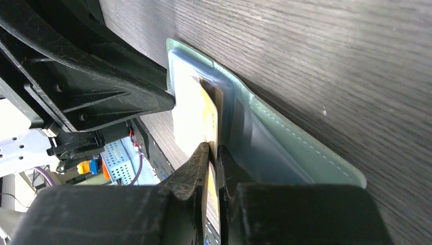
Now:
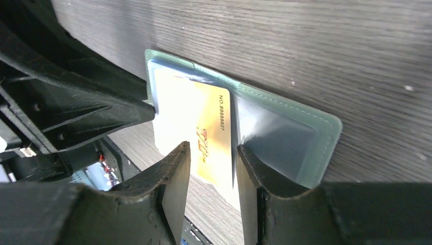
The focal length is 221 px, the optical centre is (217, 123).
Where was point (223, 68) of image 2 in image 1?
[245, 75]
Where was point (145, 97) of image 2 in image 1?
[165, 87]
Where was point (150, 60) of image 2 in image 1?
[170, 51]
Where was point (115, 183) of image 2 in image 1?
[142, 158]
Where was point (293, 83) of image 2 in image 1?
[324, 113]
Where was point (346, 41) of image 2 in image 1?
[409, 76]
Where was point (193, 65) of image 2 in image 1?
[213, 63]
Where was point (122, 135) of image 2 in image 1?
[148, 117]
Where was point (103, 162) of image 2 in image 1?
[132, 137]
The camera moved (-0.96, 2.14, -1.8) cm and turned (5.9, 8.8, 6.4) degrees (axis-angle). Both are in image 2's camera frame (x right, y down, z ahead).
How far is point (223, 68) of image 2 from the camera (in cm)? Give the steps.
Same point in image 1: (245, 75)
Lens distortion: small
Corrected for the turn = (245, 75) rotated by (-5.9, -8.8, -6.4) degrees = (207, 98)
Disparity in y = 98 - 68 = 30 px
Pixels from centre = 98 - 123 = -25 px
Depth = (focal length * move down - pixels from centre * move ahead) / disparity = (221 * 2.14 - (-25) * (-1.8)) / 30 = (472.94 - 45) / 30 = 427.94 / 30 = 14.3 cm
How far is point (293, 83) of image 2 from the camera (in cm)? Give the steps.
Same point in image 1: (324, 113)
Lens distortion: small
Corrected for the turn = (324, 113) rotated by (-5.9, -8.8, -6.4) degrees = (284, 126)
Disparity in y = 126 - 83 = 43 px
Pixels from centre = 126 - 123 = 3 px
Depth = (focal length * move down - pixels from centre * move ahead) / disparity = (221 * 2.14 - 3 * (-1.8)) / 43 = (472.94 - (-5.4)) / 43 = 478.34 / 43 = 11.1 cm
